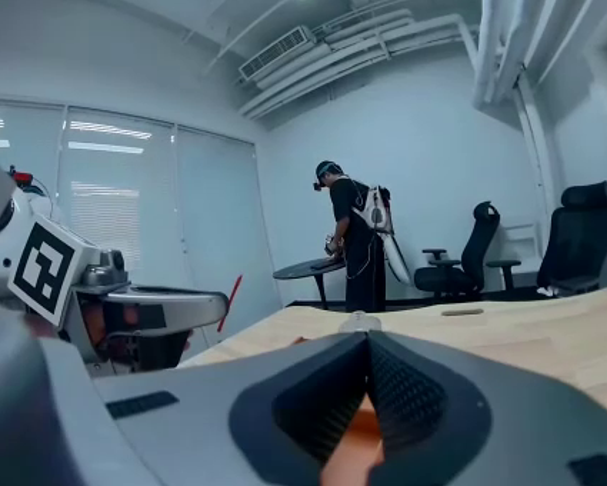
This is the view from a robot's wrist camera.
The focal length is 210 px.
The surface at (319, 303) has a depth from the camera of 271 cm.
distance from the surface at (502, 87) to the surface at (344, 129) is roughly 169 cm
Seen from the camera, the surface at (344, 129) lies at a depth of 228 cm.
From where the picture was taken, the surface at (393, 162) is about 199 cm away.
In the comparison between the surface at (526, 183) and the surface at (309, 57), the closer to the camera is the surface at (526, 183).
